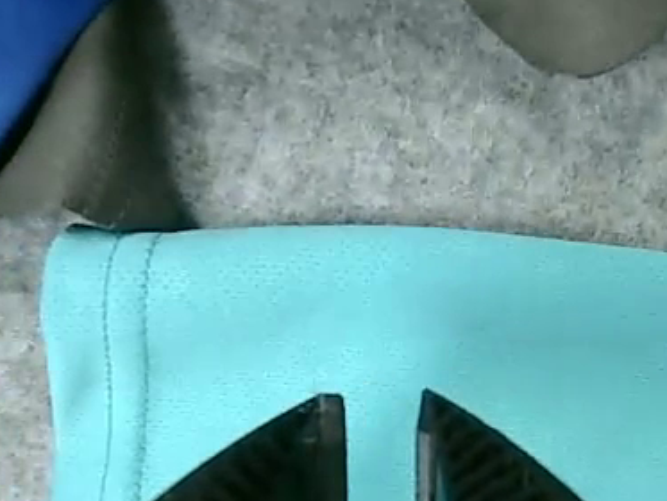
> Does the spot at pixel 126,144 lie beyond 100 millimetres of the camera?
yes
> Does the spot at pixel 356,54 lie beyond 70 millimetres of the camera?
yes
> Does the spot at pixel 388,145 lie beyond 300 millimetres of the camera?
no
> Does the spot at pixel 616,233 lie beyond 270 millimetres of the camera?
no
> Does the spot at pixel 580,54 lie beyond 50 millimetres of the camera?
yes
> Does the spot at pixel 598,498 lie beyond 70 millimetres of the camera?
yes
